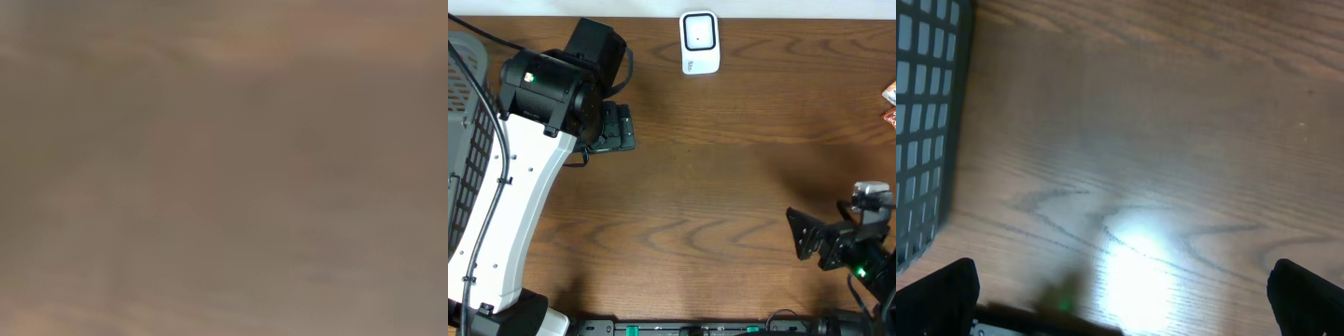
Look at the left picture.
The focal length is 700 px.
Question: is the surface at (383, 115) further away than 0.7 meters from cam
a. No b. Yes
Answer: a. No

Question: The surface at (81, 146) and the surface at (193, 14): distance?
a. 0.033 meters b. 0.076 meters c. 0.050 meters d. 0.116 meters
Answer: d. 0.116 meters

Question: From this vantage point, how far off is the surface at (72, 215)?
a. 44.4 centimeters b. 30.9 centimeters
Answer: a. 44.4 centimeters

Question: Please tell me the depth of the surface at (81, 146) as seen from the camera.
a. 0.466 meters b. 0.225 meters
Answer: a. 0.466 meters

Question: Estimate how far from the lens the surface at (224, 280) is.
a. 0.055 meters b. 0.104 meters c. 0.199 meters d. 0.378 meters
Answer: d. 0.378 meters

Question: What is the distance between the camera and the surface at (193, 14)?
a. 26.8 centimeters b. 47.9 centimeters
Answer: b. 47.9 centimeters

